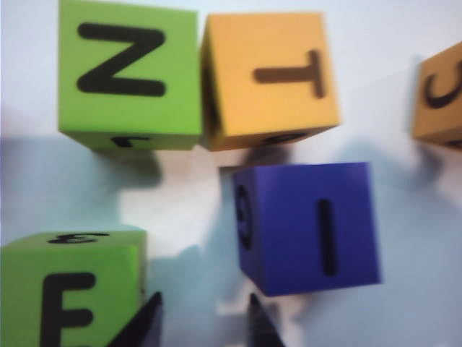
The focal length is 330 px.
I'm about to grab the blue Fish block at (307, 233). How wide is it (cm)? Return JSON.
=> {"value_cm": 6.2}
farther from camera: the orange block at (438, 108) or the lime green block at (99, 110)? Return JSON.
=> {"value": "orange block"}
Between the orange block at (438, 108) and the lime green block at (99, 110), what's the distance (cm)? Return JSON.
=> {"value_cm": 17.6}
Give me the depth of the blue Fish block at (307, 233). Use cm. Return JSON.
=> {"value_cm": 13.1}
